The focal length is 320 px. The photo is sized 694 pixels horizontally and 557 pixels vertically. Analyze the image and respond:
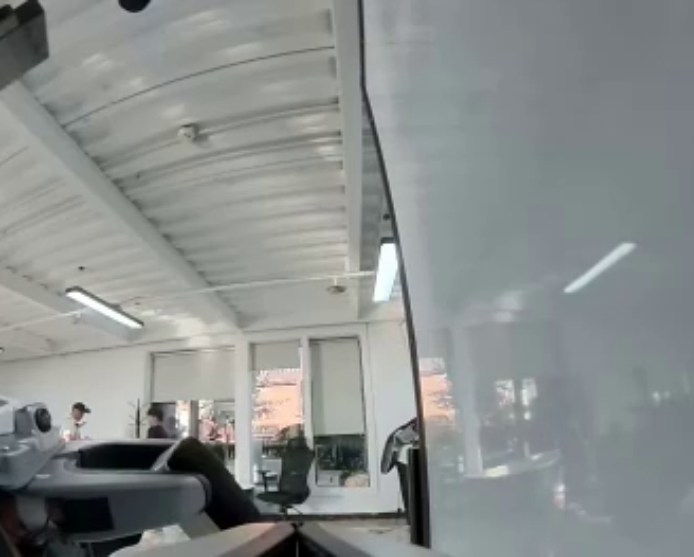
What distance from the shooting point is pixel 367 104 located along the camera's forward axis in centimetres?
52.2

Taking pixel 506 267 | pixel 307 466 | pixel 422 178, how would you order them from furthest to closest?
pixel 307 466
pixel 422 178
pixel 506 267

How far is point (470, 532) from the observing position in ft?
0.627

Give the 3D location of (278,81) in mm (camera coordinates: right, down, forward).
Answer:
(-314, -1013, 1570)

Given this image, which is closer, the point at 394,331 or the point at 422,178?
the point at 422,178

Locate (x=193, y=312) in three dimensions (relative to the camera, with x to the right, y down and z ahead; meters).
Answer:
(-1.733, 0.330, 3.387)

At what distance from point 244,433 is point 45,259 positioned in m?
2.714

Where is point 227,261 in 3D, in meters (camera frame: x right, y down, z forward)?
(-1.121, -0.192, 2.962)

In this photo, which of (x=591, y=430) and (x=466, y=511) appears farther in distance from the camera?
(x=466, y=511)

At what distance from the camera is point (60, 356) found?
3.168 m

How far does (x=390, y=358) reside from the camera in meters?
3.529

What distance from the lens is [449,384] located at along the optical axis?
26.0cm

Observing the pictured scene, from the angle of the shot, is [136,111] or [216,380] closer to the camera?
[136,111]

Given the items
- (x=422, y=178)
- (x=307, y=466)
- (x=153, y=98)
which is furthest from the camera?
(x=307, y=466)

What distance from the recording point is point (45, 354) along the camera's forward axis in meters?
3.134

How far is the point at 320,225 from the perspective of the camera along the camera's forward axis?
2646mm

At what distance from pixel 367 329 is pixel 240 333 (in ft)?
4.767

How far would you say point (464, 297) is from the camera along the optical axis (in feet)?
0.776

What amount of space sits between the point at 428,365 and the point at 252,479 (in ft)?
11.362

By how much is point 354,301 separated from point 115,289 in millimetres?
2592

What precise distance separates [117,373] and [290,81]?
11.945 feet

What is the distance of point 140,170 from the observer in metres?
1.881

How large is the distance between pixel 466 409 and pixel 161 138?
2121mm
